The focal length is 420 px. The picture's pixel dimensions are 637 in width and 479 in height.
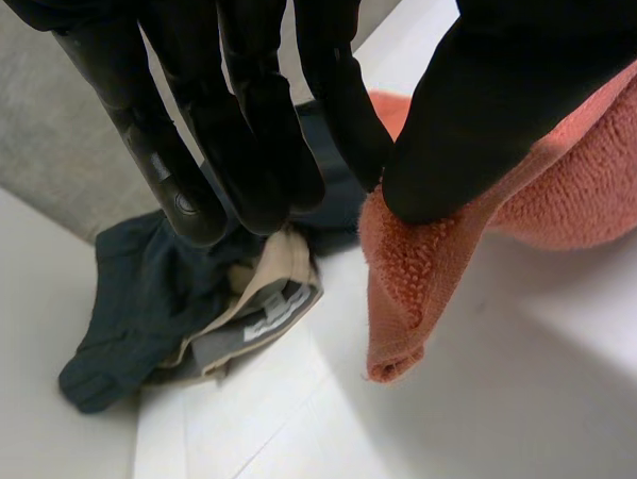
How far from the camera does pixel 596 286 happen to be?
0.19 meters

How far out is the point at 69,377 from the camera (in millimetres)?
386

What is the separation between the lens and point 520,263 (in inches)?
8.67

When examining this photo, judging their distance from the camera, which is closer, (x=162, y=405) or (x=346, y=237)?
(x=346, y=237)

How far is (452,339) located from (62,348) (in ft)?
1.39

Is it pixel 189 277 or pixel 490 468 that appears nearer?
pixel 490 468

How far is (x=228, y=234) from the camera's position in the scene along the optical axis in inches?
12.61

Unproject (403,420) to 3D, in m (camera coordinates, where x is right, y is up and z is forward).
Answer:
(0.043, -0.092, 0.211)

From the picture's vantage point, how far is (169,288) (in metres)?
0.36

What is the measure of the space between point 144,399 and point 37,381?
4.17 inches

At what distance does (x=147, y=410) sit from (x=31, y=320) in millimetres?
164

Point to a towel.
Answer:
[417, 279]

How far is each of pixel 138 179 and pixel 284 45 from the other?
0.34 meters

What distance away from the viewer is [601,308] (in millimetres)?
180

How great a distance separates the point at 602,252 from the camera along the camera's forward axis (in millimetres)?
195

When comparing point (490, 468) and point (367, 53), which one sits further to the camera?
point (367, 53)

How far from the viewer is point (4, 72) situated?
0.60m

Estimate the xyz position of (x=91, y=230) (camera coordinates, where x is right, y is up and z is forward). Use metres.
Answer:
(-0.390, 0.016, 0.710)
